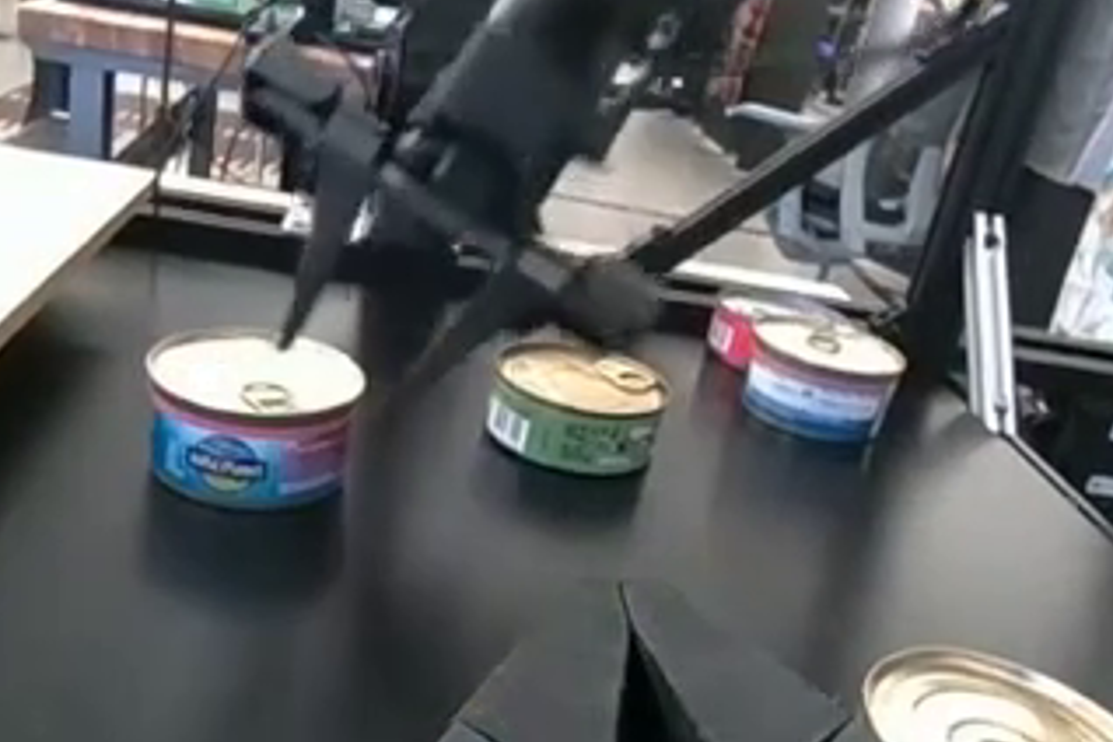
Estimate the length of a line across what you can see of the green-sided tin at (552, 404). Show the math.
Physical size ≈ 7.7 cm
Edges: (495, 391), (655, 428)
Size in pixels = √((655 − 495)² + (428 − 391)²) = 164 px
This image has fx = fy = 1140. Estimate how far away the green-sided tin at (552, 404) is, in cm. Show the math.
Depth = focal length × physical size ÷ size in pixels = 1140 × 7.7 ÷ 164 = 53.5 cm
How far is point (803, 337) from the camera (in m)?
0.640
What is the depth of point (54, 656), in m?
0.342
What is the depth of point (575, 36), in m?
0.397
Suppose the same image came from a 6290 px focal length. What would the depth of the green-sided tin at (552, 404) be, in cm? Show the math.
Depth = focal length × physical size ÷ size in pixels = 6290 × 7.7 ÷ 164 = 295.3 cm
